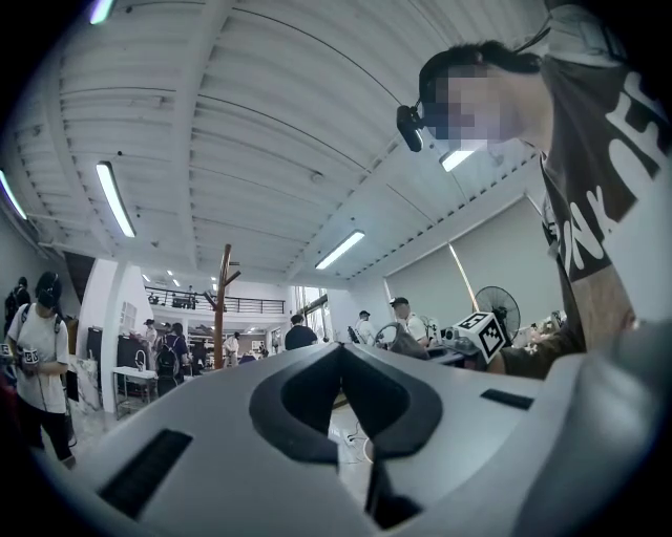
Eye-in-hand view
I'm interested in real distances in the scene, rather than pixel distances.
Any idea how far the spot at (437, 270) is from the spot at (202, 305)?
roughly 790 cm
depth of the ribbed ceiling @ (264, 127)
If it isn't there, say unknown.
Its depth is about 105 cm.
